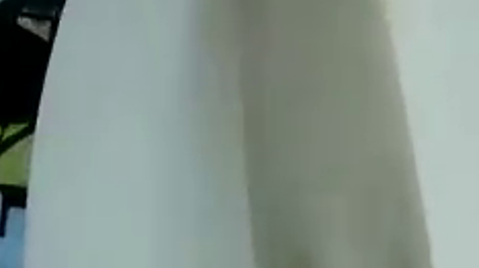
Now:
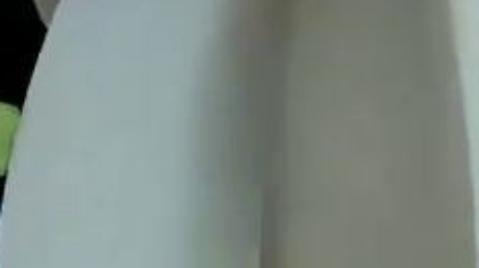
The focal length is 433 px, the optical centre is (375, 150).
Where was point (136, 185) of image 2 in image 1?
[151, 185]
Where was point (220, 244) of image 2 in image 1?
[233, 226]
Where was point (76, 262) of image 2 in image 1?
[103, 263]
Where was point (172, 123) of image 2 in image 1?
[178, 127]
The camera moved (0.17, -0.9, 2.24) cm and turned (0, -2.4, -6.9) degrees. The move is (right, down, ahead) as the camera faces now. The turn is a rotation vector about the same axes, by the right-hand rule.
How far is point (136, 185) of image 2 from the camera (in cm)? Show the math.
In image 1: (151, 185)
Lens distortion: too large to triangulate
Depth: about 14.1 cm
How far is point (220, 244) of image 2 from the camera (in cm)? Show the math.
In image 1: (233, 226)
Lens distortion: too large to triangulate
Depth: about 13.6 cm
